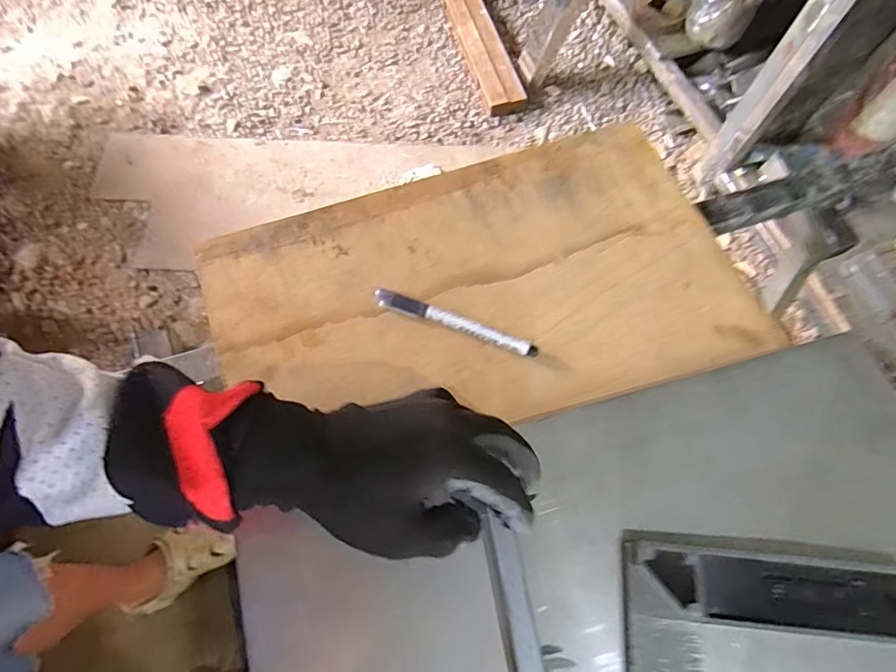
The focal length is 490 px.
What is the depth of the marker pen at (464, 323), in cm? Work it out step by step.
Opposite edges: (374, 294), (538, 351)
Actual span across the view ≈ 13.7 cm
Span in the image = √((538 − 374)² + (351 − 294)²) = 174 px
Distance from the camera = focal length × actual span ÷ span in the image = 490 × 13.7 ÷ 174 = 38.6 cm
